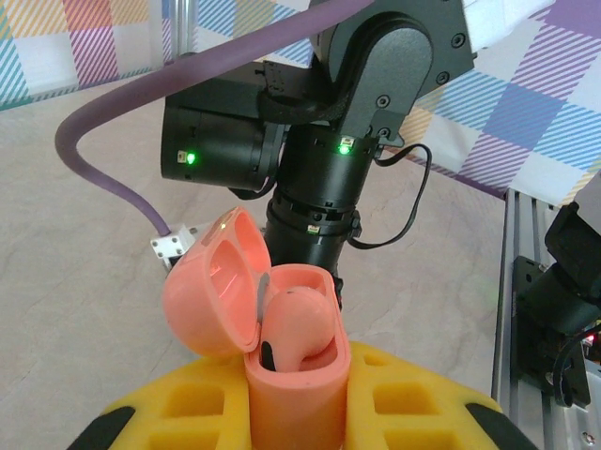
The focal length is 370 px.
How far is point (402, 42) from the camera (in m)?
0.156
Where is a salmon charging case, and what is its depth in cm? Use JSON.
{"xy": [205, 285], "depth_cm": 6.1}
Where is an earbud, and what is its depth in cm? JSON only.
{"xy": [299, 319], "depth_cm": 7.0}
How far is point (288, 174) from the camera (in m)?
0.226
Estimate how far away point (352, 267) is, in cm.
42.5
